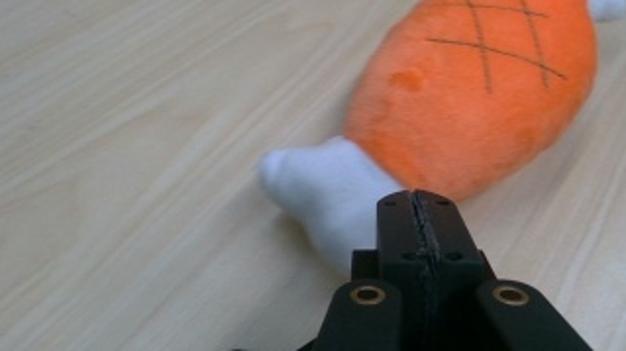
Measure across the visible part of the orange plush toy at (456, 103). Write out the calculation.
Physical size ≈ 6.9 cm
Edges: (392, 30), (515, 170)
Apparent size = sqrt((515 - 392)^2 + (170 - 30)^2) = 186 px
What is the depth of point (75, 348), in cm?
13.5
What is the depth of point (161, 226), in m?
0.16
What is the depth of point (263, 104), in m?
0.19
